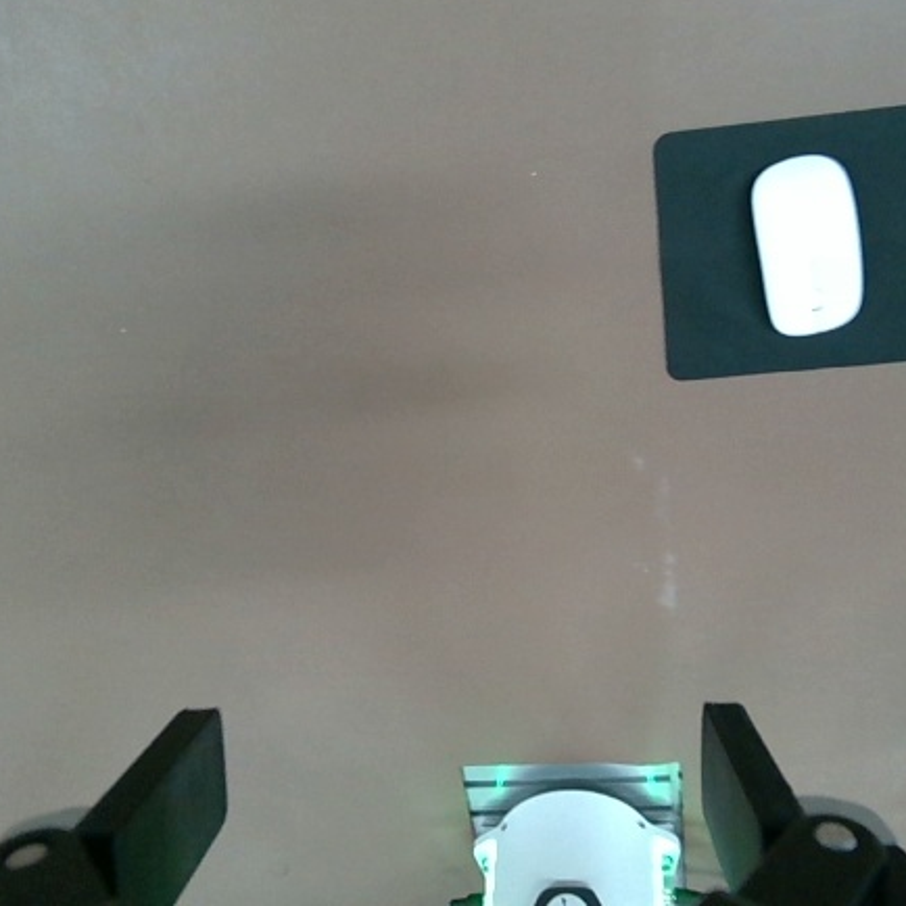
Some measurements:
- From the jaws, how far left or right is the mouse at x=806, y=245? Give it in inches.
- I need to move sideways to line up with the mouse at x=806, y=245, and the move is 7.4 in to the right.
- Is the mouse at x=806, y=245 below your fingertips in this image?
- No.
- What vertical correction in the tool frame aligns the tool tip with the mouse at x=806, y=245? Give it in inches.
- The up/down move of the end effector in its own frame that lines it up with the mouse at x=806, y=245 is 5.4 in up.
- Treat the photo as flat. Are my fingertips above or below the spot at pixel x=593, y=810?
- The fingertips appear above the spot at pixel x=593, y=810 in the photo.
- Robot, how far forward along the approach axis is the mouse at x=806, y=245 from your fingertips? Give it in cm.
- Moving straight along its axis, the tool tip reaches the level of the mouse at x=806, y=245 after 34.7 cm.
